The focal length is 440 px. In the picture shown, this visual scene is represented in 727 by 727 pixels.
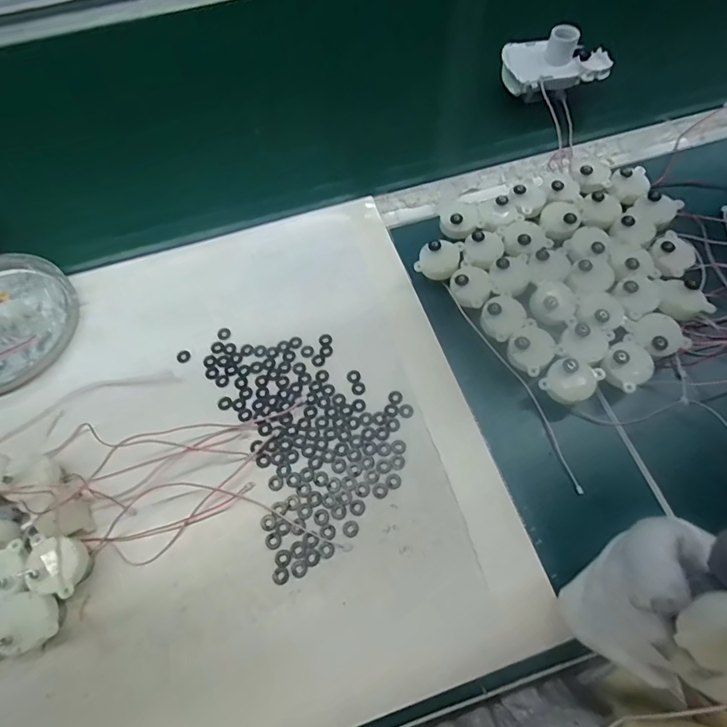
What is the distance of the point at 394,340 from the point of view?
0.360 metres

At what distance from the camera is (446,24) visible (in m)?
0.763

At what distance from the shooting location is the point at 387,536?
0.293m

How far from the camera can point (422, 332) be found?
0.361 m

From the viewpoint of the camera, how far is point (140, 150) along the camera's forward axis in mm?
889

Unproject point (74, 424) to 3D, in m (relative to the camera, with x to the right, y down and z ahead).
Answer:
(-0.214, 0.046, 0.326)

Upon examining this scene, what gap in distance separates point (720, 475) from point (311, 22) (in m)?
0.897

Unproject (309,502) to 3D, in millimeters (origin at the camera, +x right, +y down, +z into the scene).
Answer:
(-37, 96, 305)

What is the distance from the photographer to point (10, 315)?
1.203 ft

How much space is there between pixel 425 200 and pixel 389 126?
0.584m

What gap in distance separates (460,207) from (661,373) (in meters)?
0.207

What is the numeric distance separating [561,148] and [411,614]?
1.425 feet

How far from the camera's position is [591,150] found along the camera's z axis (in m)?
0.435

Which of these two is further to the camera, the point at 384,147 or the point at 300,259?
the point at 384,147

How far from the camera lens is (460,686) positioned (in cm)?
25.7

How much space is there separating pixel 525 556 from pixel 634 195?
0.311 meters

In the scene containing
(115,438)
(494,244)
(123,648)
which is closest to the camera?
(123,648)

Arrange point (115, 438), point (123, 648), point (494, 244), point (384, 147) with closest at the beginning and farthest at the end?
point (123, 648), point (115, 438), point (494, 244), point (384, 147)

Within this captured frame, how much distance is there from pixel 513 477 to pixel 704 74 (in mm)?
1126

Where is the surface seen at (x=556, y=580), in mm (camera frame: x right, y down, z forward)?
(122, 137, 278)

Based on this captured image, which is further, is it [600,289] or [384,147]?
[384,147]

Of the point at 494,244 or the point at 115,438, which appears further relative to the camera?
the point at 494,244

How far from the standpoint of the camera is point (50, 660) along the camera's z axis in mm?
270
